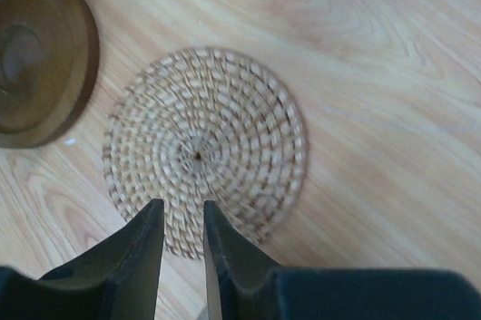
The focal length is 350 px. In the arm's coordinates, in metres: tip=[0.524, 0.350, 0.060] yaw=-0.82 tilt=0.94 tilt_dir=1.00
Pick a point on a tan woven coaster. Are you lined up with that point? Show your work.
Tan woven coaster: at (205, 128)
Where the gripper would land if lowered straight down: (204, 203)
Gap right in the picture ≈ 0.002 m
Gap up in the picture ≈ 0.038 m
Picture right, in the arm's axes = (cos(yaw), sin(yaw)) = (cos(-0.82), sin(-0.82)) = (0.682, -0.731)
Picture up, in the arm's axes = (-sin(yaw), cos(yaw)) = (0.731, 0.682)
Move = gap right · picture right + gap up · picture up = 0.002 · (0.682, -0.731) + 0.038 · (0.731, 0.682) = (0.029, 0.024) m
Goal = tip + move = (0.524, 0.350) + (0.029, 0.024) = (0.553, 0.374) m
Distance to move = √(0.029² + 0.024²) = 0.038 m
Lined up (within 0.02 m)? 0.038 ≥ 0.02, so no
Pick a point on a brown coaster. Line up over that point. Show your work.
Brown coaster: at (30, 24)
Where the gripper would land if lowered straight down: (204, 203)
Gap right in the picture ≈ -0.106 m
Gap up in the picture ≈ 0.103 m
Picture right, in the arm's axes = (cos(yaw), sin(yaw)) = (cos(-0.82), sin(-0.82)) = (0.682, -0.731)
Picture up, in the arm's axes = (-sin(yaw), cos(yaw)) = (0.731, 0.682)
Move = gap right · picture right + gap up · picture up = -0.106 · (0.682, -0.731) + 0.103 · (0.731, 0.682) = (0.003, 0.148) m
Goal = tip + move = (0.524, 0.350) + (0.003, 0.148) = (0.527, 0.498) m
Distance to move = √(0.003² + 0.148²) = 0.148 m
Lined up to begin with (within 0.02 m)? 0.148 ≥ 0.02, so no
